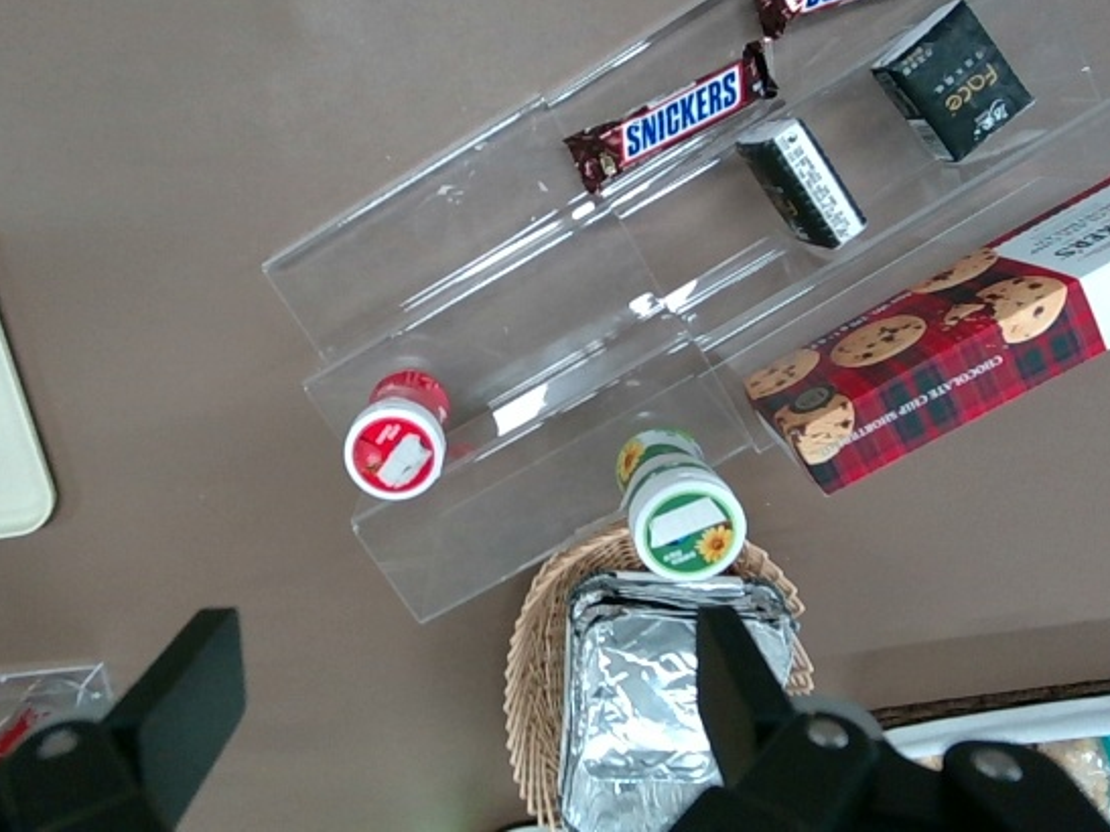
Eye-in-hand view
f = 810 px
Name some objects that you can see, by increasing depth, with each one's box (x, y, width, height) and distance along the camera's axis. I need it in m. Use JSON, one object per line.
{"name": "white bottle green lid", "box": [625, 455, 122, 125], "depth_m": 0.353}
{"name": "white bottle red lid", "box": [343, 369, 105, 130], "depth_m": 0.412}
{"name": "chocolate bar", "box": [737, 120, 129, 130], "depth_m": 0.433}
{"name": "small black box", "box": [873, 0, 160, 162], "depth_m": 0.440}
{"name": "chocolate bar", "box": [564, 43, 213, 152], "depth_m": 0.490}
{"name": "clear plastic bin", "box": [353, 345, 398, 276], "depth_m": 0.506}
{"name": "silver foil package", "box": [560, 572, 237, 260], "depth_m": 0.565}
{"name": "wicker basket", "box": [505, 524, 309, 306], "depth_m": 0.618}

